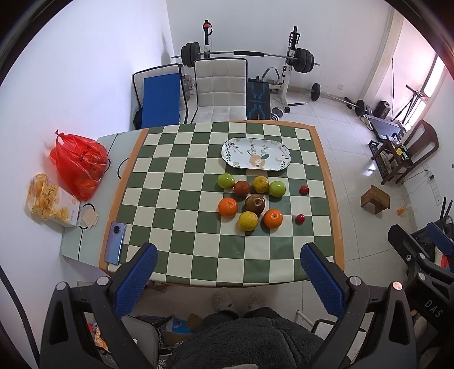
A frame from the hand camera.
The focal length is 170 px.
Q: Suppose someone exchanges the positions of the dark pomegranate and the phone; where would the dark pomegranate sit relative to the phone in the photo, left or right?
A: Left.
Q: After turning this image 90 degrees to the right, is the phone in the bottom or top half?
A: Top.
